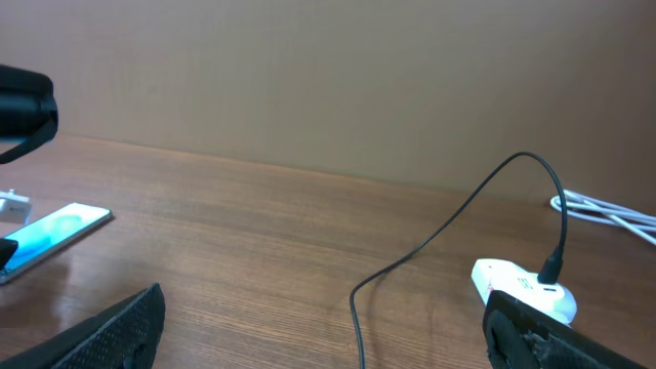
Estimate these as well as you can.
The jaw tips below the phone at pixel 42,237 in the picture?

yes

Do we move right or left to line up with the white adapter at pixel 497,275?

right

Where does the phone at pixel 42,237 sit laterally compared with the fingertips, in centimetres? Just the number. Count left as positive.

33.3

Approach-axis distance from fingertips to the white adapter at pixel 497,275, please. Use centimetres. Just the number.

20.4

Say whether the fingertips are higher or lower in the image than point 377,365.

higher

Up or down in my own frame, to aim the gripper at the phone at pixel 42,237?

down

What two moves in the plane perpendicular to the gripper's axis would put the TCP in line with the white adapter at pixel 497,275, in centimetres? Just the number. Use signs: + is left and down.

(-17.9, 16.0)

